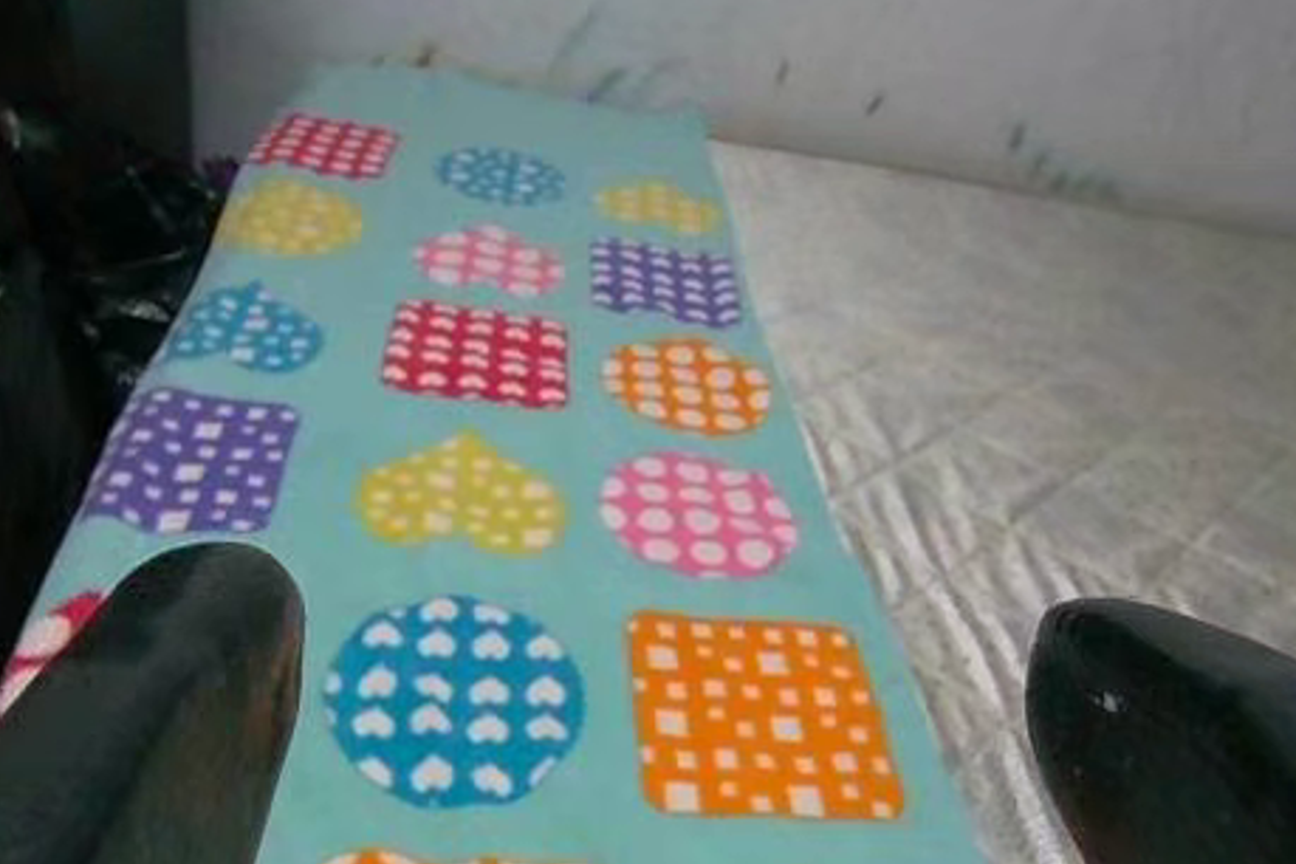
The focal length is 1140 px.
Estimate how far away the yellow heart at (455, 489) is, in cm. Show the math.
Actual size: about 12.0 cm
Edge pixels: (366, 480), (563, 500)
Apparent size = sqrt((563 - 366)^2 + (500 - 480)^2) = 198 px
Depth = focal length * actual size / apparent size = 1140 * 12.0 / 198 = 69.1 cm
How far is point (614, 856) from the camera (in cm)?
50.6
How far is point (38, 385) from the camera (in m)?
0.842
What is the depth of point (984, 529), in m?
0.772
